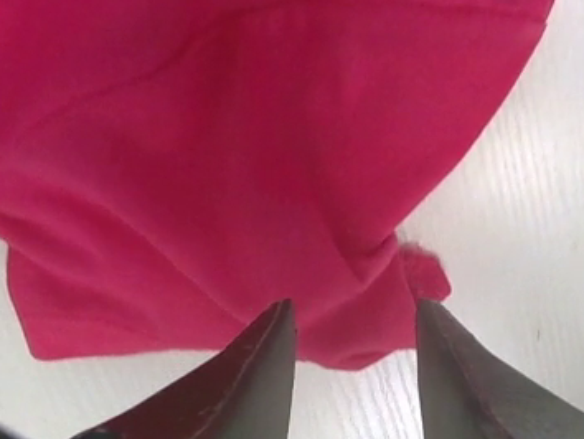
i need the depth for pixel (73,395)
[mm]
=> 251 mm
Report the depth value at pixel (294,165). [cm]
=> 20.6 cm
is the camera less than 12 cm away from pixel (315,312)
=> no
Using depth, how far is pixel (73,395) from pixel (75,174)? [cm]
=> 9.6 cm
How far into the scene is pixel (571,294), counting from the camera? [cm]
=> 23.0 cm
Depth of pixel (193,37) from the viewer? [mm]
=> 189 mm
